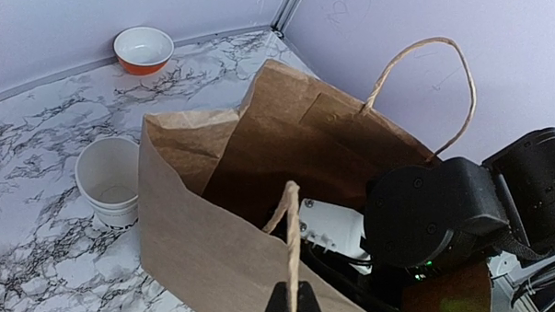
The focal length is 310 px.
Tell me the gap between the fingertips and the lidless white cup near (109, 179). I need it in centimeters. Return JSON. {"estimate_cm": 35.3}
